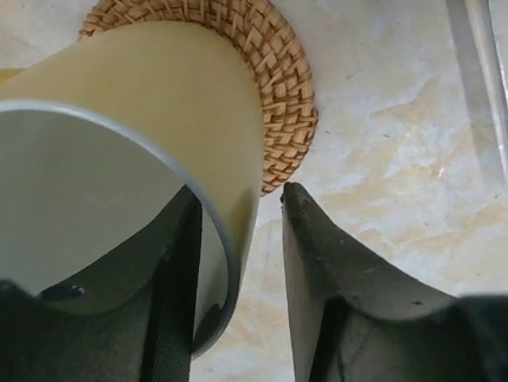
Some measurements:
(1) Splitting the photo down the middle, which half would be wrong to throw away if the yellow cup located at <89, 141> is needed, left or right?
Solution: Left
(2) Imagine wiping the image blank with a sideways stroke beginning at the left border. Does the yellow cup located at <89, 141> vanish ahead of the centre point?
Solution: Yes
